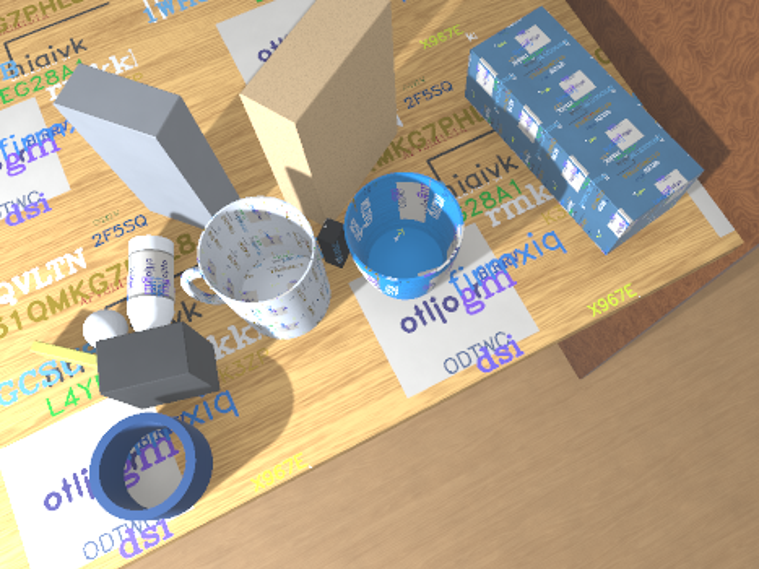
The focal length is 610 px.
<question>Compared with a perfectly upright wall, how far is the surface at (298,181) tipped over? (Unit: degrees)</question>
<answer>0°.</answer>
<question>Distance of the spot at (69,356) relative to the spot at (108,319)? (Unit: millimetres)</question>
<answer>52 millimeters.</answer>
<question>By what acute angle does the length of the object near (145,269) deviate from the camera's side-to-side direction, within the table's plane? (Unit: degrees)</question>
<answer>84°.</answer>
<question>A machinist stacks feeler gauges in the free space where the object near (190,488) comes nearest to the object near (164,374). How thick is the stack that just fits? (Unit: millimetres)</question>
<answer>15 millimeters.</answer>
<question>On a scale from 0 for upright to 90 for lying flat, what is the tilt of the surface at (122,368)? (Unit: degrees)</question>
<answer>90°.</answer>
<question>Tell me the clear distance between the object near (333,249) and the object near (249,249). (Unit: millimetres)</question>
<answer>6 millimeters.</answer>
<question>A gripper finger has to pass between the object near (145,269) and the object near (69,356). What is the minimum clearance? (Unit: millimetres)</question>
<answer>29 millimeters.</answer>
